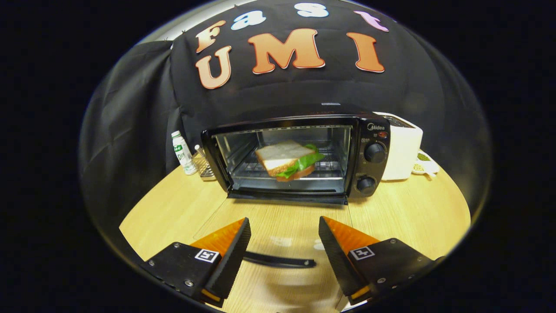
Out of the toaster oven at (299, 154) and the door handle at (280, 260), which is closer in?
Pretty sure it's the door handle.
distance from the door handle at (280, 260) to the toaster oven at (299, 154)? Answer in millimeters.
About 214 millimeters, straight-line.
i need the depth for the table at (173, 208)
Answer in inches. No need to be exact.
It's 12 inches away.
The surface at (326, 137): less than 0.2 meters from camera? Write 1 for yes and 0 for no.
0
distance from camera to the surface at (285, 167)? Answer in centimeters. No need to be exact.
25 centimeters or so.
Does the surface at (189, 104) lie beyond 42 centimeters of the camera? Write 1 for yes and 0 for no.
1
